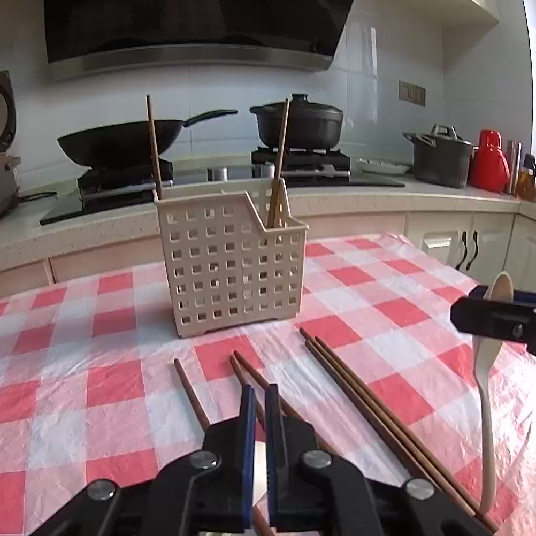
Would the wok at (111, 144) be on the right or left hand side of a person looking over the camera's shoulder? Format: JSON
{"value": "left"}

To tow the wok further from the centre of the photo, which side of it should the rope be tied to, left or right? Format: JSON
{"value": "left"}

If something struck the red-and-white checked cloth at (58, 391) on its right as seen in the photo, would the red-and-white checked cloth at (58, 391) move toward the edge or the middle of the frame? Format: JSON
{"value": "the edge"}

